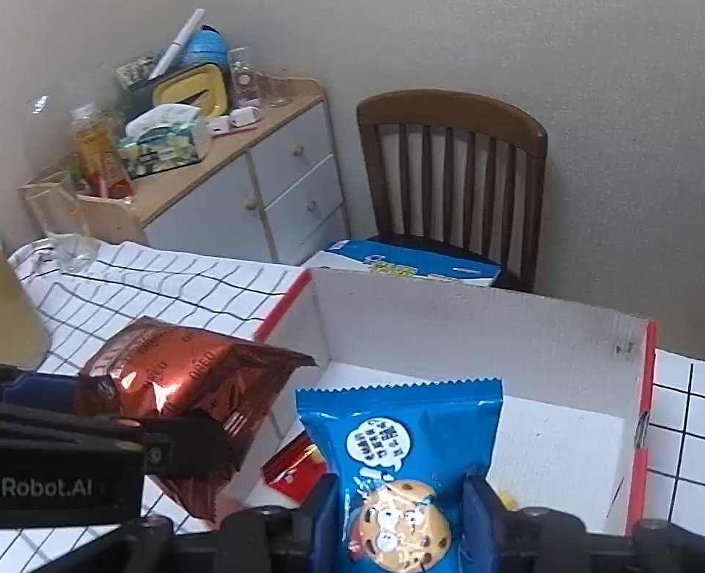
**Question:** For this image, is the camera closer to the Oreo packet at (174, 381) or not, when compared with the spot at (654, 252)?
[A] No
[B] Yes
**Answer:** B

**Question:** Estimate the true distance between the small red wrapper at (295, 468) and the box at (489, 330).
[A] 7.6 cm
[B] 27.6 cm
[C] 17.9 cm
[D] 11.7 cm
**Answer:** C

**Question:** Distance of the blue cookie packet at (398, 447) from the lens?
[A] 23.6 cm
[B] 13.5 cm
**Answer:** B

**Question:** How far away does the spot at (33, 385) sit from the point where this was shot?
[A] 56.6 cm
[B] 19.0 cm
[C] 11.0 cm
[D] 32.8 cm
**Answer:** B

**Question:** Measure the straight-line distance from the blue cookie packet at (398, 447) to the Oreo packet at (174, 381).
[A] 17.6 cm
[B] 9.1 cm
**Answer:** B

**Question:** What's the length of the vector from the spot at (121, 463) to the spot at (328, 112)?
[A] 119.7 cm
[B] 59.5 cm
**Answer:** A

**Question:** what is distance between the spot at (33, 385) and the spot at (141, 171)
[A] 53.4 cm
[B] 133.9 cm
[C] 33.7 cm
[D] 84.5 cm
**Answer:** D

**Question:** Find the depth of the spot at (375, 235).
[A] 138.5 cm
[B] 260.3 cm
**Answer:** A

